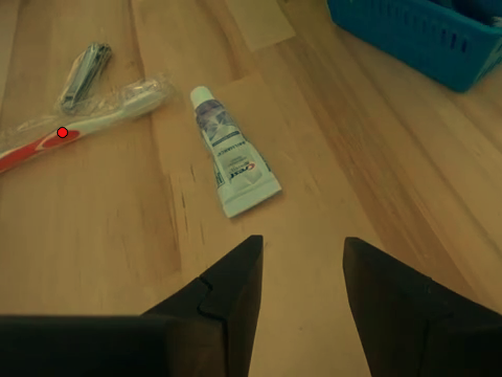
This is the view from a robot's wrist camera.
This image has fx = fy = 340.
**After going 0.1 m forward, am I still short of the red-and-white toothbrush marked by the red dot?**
yes

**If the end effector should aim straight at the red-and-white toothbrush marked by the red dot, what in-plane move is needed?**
Depth aside, aligning with the red-and-white toothbrush marked by the red dot needs a move of 0.177 m to the left and 0.006 m up.

